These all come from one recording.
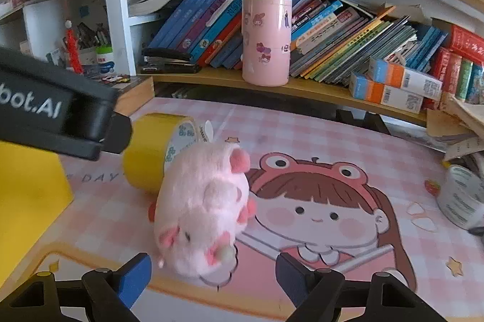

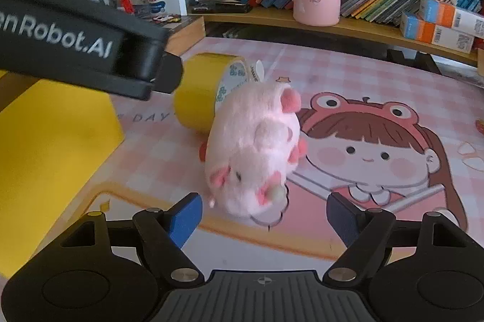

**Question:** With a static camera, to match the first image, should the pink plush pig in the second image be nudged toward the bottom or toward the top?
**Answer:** Toward the bottom.

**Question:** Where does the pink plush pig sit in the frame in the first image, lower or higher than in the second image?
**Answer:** Lower.

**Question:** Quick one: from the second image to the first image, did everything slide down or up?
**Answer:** Down.

